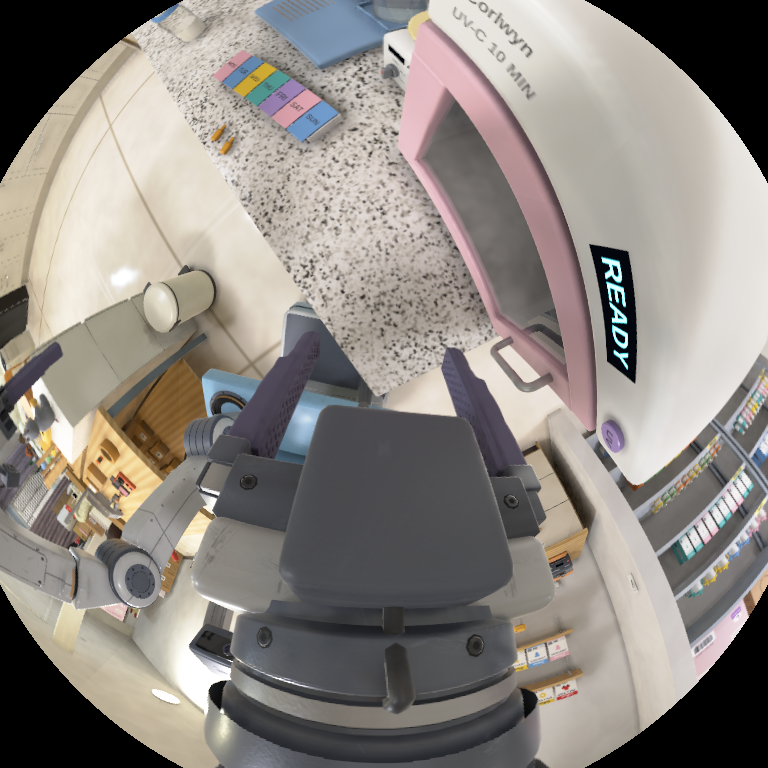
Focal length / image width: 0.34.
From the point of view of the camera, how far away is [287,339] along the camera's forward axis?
1120 millimetres

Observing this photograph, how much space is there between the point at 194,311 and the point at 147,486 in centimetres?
88.7

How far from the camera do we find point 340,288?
385 millimetres

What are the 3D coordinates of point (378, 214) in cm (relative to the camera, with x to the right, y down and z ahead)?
(-0.8, -24.7, 32.6)

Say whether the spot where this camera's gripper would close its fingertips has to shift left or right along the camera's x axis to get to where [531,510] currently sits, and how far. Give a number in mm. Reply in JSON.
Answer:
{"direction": "right", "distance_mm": 40}

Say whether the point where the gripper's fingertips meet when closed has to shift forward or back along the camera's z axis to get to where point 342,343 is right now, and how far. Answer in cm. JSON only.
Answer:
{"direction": "forward", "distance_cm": 26.6}

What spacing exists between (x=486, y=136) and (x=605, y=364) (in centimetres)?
15.2

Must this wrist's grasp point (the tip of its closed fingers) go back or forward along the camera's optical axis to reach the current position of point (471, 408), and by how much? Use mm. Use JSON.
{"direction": "back", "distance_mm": 54}

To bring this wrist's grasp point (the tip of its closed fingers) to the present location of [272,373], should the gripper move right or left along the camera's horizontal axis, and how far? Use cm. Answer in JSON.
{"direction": "left", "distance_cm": 5.1}

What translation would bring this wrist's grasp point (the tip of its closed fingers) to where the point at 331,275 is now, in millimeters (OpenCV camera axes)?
(-80, -146, 206)

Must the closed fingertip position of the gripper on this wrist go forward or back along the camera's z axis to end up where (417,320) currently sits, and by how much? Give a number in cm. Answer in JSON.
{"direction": "forward", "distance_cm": 24.5}

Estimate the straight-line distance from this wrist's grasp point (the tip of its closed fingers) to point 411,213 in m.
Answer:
0.280

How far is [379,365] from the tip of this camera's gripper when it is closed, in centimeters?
28.8

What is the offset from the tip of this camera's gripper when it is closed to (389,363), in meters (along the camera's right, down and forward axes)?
(0.010, -0.014, 0.285)

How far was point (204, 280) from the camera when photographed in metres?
1.078

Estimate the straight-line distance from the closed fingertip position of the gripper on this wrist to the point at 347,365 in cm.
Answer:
103.9

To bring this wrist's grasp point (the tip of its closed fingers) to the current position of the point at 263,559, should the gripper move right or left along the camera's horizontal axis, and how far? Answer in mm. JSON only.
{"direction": "left", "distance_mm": 23}

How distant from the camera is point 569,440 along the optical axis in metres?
1.374

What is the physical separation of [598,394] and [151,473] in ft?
4.191

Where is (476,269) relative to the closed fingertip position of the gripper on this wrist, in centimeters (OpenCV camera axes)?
(12.4, -13.1, 14.3)
